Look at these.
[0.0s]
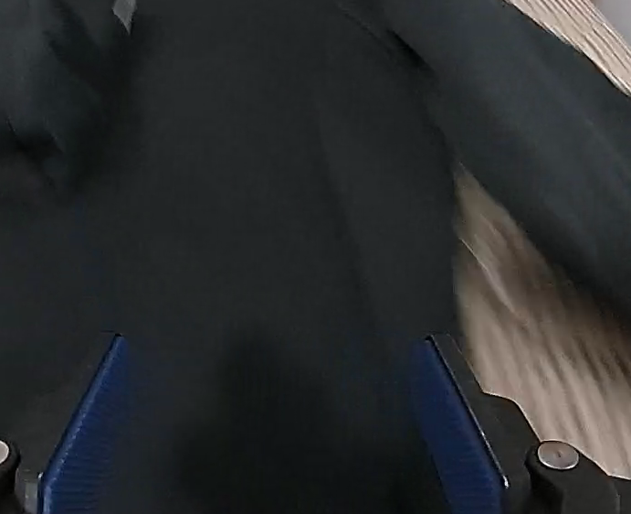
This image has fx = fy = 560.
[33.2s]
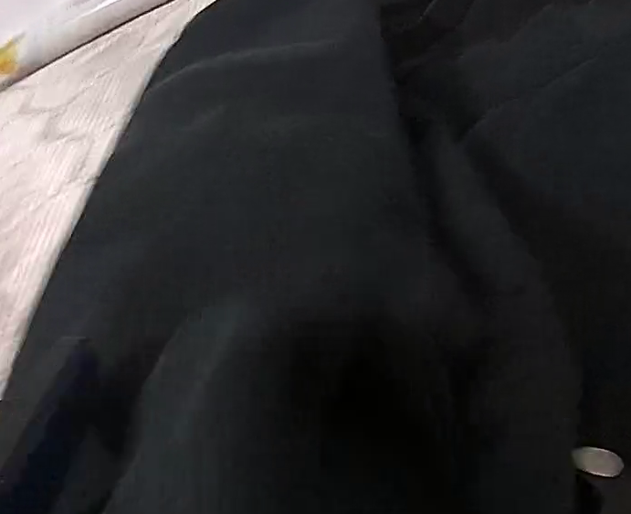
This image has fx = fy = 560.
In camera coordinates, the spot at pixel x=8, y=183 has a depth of 0.399 m.
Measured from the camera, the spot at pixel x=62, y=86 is 0.462 m away.
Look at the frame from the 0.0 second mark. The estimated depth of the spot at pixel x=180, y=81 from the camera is 0.237 m.
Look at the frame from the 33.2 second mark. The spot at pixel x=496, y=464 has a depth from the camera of 0.085 m.
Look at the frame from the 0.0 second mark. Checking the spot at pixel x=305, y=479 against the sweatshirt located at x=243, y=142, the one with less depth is the spot at pixel x=305, y=479.
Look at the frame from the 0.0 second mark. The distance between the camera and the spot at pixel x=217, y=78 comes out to 0.241 m.
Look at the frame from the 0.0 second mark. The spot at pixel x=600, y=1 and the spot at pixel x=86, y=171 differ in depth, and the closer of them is the spot at pixel x=86, y=171.
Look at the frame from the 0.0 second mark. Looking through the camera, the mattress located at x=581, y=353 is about 0.204 m away.
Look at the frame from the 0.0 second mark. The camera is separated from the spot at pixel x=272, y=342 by 0.176 m.
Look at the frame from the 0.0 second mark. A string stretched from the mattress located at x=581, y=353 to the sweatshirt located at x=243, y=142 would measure 0.160 m.
